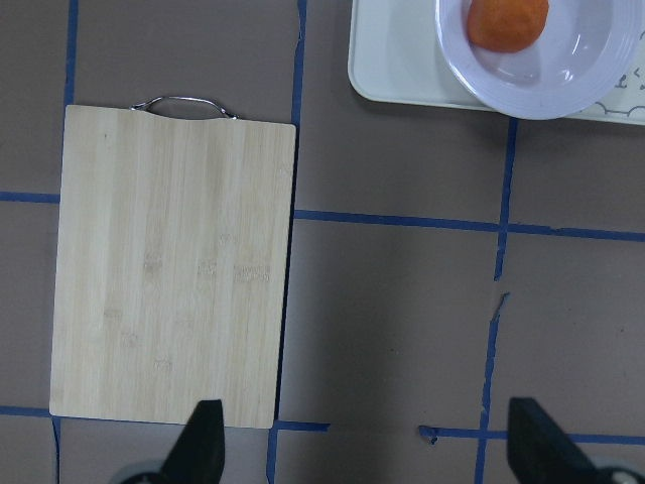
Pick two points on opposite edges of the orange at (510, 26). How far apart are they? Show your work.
True span ≈ 7.2 cm
Edges: (467, 26), (543, 26)
Apparent span = 543 − 467 = 76 px
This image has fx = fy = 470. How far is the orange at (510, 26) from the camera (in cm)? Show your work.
Depth = focal length × true span ÷ apparent span = 470 × 7.2 ÷ 76 = 44.5 cm
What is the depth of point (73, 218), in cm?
48.5
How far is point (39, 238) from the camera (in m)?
0.499
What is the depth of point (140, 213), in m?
0.488
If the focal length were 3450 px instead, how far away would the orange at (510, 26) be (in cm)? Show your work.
Depth = focal length × true span ÷ apparent span = 3450 × 7.2 ÷ 76 = 326.8 cm
